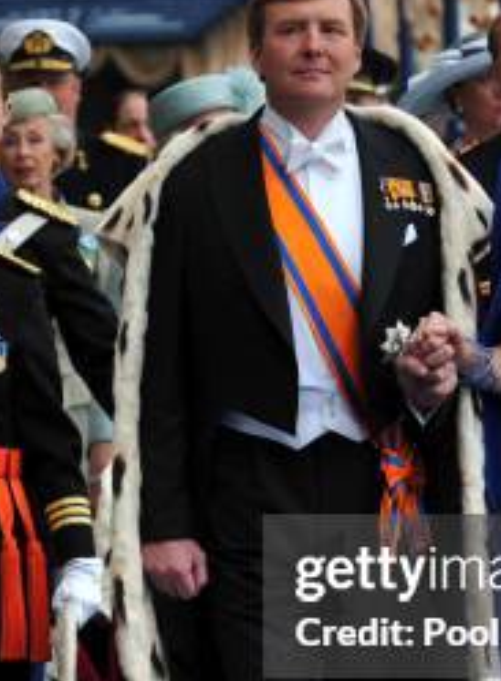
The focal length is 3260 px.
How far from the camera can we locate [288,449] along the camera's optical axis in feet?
17.6

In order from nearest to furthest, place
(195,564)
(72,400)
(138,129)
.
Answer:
(195,564)
(72,400)
(138,129)

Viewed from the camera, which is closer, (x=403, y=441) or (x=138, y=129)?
(x=403, y=441)

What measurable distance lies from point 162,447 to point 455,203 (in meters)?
0.66

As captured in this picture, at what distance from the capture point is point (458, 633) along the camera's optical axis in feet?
18.0

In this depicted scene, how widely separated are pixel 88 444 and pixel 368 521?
232cm

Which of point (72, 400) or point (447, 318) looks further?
point (72, 400)

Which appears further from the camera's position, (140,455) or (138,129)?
(138,129)

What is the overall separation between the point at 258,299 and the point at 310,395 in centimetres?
18

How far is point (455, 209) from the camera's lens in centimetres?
556

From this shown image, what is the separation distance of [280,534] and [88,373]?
1.22 metres

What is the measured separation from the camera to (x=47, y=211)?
662 centimetres

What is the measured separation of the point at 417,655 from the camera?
5499 millimetres

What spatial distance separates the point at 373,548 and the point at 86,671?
64 centimetres

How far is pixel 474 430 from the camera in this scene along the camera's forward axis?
18.0 ft

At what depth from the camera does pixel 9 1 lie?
32987 mm

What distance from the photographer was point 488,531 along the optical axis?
18.1 feet

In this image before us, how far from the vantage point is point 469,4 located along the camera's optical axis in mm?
17603

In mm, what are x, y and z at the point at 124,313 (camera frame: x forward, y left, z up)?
(5503, 212, 46)

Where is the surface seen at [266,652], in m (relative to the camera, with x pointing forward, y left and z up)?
(5.34, -0.03, -0.51)

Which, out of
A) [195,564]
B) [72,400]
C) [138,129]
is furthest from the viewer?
[138,129]

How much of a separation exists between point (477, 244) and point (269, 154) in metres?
0.40

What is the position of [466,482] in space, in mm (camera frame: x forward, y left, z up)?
(5467, -363, -239)
